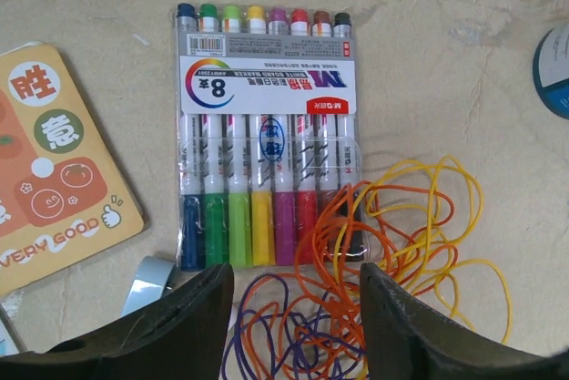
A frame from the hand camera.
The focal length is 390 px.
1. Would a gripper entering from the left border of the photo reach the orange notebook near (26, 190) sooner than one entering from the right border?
yes
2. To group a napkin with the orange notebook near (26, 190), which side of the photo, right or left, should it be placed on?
left
